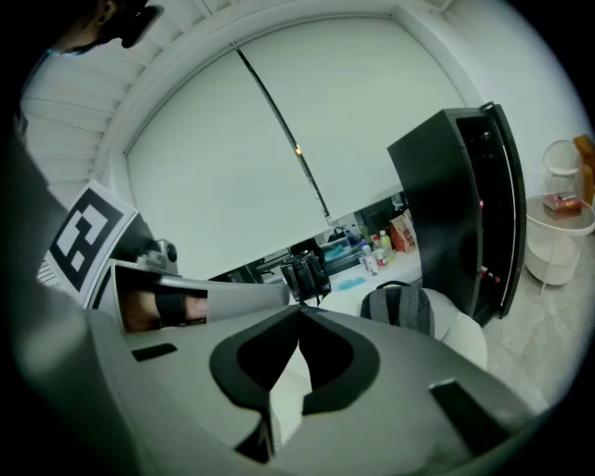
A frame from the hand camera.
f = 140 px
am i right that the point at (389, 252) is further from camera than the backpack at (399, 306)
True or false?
True
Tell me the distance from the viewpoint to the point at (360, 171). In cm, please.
77.9 cm from the camera.
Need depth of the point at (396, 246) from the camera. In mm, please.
The depth is 876 mm.
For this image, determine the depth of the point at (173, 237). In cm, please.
About 104.0 cm.
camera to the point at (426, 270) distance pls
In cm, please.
Roughly 58.2 cm.
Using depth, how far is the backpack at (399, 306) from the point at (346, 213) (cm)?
It's about 59.5 cm.
